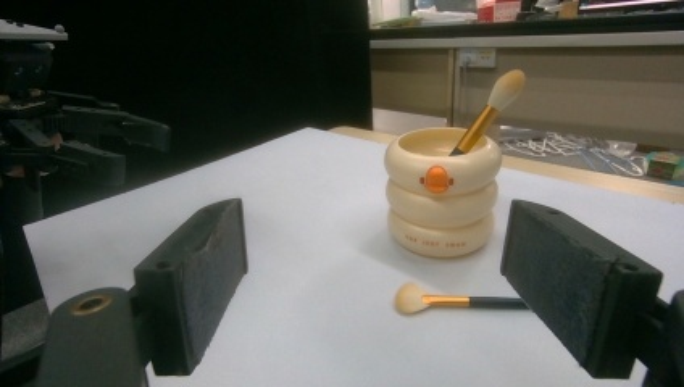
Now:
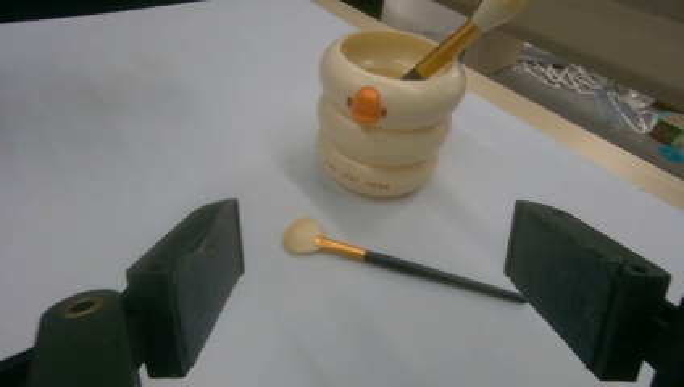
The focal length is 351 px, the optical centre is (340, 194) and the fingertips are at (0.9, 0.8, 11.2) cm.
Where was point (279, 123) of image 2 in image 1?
[346, 221]
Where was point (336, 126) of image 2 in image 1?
[409, 204]
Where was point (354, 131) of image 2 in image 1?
[426, 203]
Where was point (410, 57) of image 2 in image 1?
[445, 144]
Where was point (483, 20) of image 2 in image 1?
[496, 102]
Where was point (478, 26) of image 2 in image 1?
[495, 107]
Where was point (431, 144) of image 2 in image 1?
[489, 201]
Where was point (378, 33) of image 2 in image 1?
[418, 132]
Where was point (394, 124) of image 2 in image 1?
[459, 190]
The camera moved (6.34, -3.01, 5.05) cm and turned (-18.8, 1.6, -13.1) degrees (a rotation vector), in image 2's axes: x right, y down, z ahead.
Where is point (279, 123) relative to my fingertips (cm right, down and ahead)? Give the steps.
Match in image 1: (346, 221)
Lens distortion: small
With the camera's turn undone = (346, 221) rotated by (18.8, -1.6, 13.1) degrees = (343, 104)
Shift in x = 343 - 279 = 64 px
Pixels from centre = 343 - 340 = 3 px
Depth = (focal length × move right - pixels from centre × move ahead) / shift = (351 × 6.34 - 3 × 5.05) / 64 = (2225.34 - 15.15) / 64 = 2210.19 / 64 = 34.5 cm
Right of the camera = (x - centre x) × depth / focal length = (279 - 340) × 34.5 / 351 = -6.0 cm
Down from the camera = (y - centre y) × depth / focal length = (123 - 194) × 34.5 / 351 = -7.0 cm
From the fingertips = (right, down, depth) - fingertips = (-6.0, -7.0, 34.5) - (0.9, 0.8, 11.2) = (-6.9, -7.8, 23.3) cm
Would the fingertips close on that exact spot? no
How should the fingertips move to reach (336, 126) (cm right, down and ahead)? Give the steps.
Match in image 1: (409, 204)
Lens distortion: small
With the camera's turn undone = (409, 204) rotated by (18.8, -1.6, 13.1) degrees = (411, 102)
Shift in x = 411 - 336 = 75 px
Pixels from centre = 411 - 340 = 71 px
Depth = (focal length × move right - pixels from centre × move ahead) / shift = (351 × 6.34 - 71 × 5.05) / 75 = (2225.34 - 358.55) / 75 = 1866.79 / 75 = 24.9 cm
Right of the camera = (x - centre x) × depth / focal length = (336 - 340) × 24.9 / 351 = -0.3 cm
Down from the camera = (y - centre y) × depth / focal length = (126 - 194) × 24.9 / 351 = -4.8 cm
From the fingertips = (right, down, depth) - fingertips = (-0.3, -4.8, 24.9) - (0.9, 0.8, 11.2) = (-1.2, -5.6, 13.7) cm
Would the fingertips close on that exact spot? no
